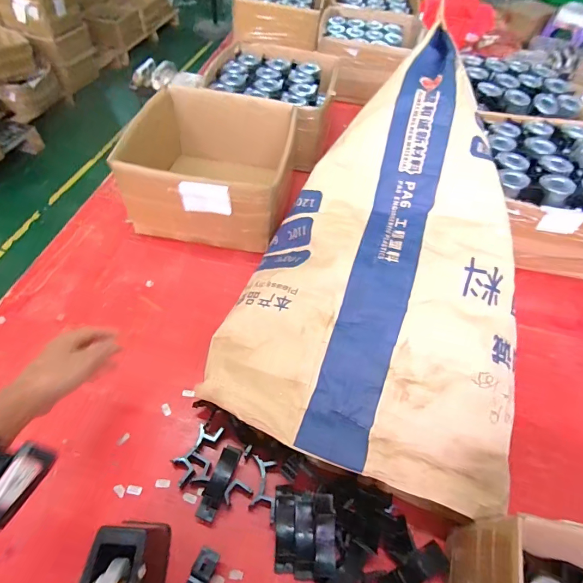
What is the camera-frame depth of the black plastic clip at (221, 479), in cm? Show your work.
Edges: (234, 446), (202, 522)
True span parallel to the image plane ≈ 11.8 cm
Span in the image = √((234 − 202)² + (522 − 446)²) = 82 px
Focal length ≈ 360 px
Distance = focal length × true span ÷ span in the image = 360 × 11.8 ÷ 82 = 51.8 cm
